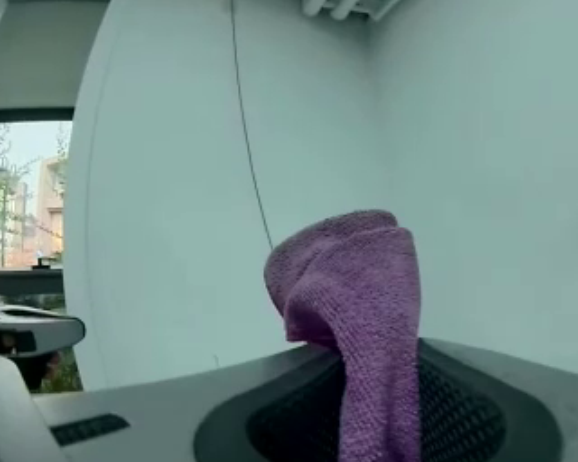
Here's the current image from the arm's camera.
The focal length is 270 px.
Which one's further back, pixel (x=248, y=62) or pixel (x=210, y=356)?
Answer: pixel (x=248, y=62)
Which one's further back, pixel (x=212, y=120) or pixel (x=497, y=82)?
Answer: pixel (x=212, y=120)
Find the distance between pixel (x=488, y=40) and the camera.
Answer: roughly 81.0 centimeters
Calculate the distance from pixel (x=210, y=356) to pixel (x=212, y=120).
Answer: roughly 100.4 centimeters
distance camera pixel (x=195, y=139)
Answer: roughly 119.2 centimeters
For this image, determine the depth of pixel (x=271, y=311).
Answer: roughly 122.0 centimeters
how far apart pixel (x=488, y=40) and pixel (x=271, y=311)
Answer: roughly 157.0 centimeters
